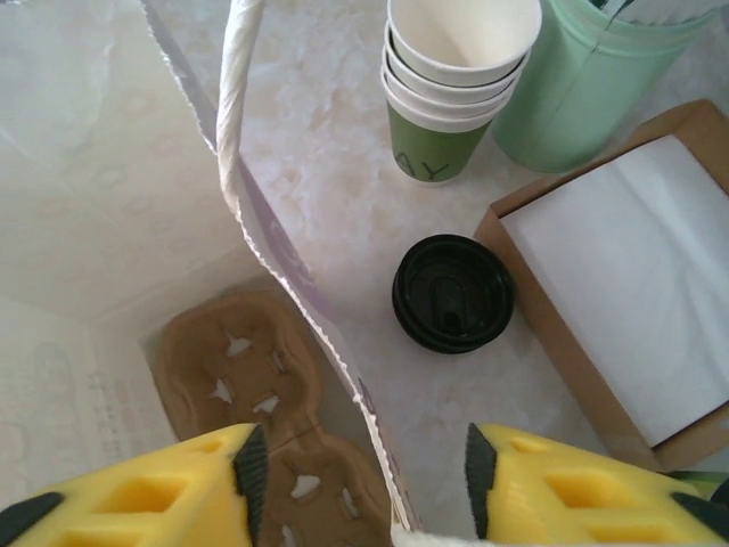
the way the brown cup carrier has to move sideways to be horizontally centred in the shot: right.
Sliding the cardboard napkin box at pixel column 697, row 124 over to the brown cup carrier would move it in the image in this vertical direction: down.
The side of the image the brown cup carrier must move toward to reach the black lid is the right.
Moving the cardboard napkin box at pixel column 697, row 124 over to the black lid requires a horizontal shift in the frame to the left.
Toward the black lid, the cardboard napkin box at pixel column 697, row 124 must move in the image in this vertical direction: down.
